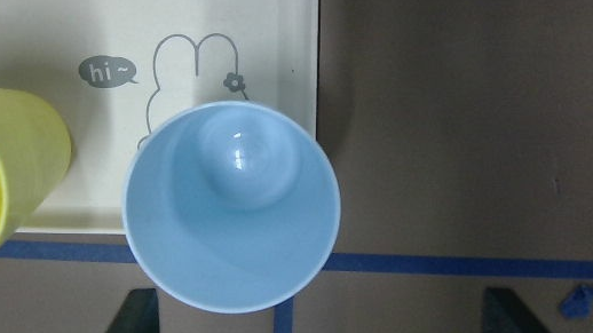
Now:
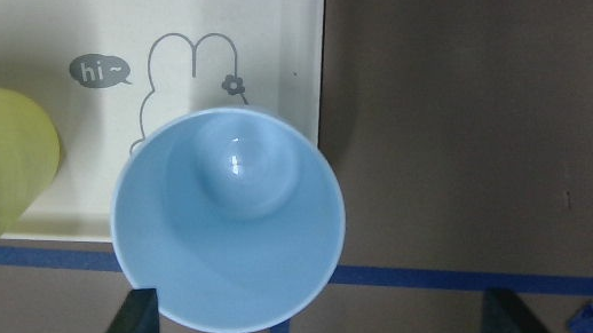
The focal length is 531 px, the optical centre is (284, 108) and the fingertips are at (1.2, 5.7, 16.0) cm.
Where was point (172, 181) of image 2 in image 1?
[178, 173]
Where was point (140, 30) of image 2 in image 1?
[145, 32]
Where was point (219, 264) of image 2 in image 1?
[224, 252]
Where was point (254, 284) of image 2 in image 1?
[256, 269]
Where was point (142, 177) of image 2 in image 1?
[150, 170]
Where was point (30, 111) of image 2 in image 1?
[43, 111]
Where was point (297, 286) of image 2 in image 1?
[295, 268]
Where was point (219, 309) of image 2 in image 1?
[224, 290]
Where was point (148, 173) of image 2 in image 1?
[155, 166]
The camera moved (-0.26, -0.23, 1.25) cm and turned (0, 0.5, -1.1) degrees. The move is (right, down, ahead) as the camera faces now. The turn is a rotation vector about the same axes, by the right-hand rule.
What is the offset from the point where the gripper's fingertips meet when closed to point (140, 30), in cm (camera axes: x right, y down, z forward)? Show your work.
Same point in image 1: (145, 32)
Lens distortion: small
Without the rotation = (145, 32) rotated by (0, -0.5, 1.1) degrees = (142, 29)
Shift in x = 142 - 140 = 2 px, too small to triangulate
Depth by eye ≈ 24.8 cm
Right of the camera = (x - centre x) · depth / focal length = (140 - 284) · 24.8 / 531 = -6.7 cm
Down from the camera = (y - centre y) · depth / focal length = (30 - 108) · 24.8 / 531 = -3.6 cm
From the fingertips = (right, down, depth) - fingertips = (-6.7, -3.6, 24.8) - (1.2, 5.7, 16.0) = (-7.9, -9.3, 8.8) cm
Would closing now pinch that exact spot? no
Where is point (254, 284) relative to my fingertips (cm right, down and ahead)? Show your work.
Same point in image 1: (256, 269)
Lens distortion: small
Without the rotation = (256, 269) rotated by (0, -0.5, 1.1) degrees = (248, 268)
Shift in y = 268 - 284 = -16 px
Pixels from centre = 268 - 108 = 160 px
Depth = (focal length · move down - pixels from centre · move ahead) / shift = (531 · (-0.23) - 160 · 1.25) / (-16) = (-122.13 - 200) / (-16) = -322.13 / (-16) = 20.1 cm
Right of the camera = (x - centre x) · depth / focal length = (254 - 284) · 20.1 / 531 = -1.1 cm
Down from the camera = (y - centre y) · depth / focal length = (284 - 108) · 20.1 / 531 = 6.7 cm
From the fingertips = (right, down, depth) - fingertips = (-1.1, 6.7, 20.1) - (1.2, 5.7, 16.0) = (-2.3, 1.0, 4.1) cm
Would closing now pinch that exact spot? no
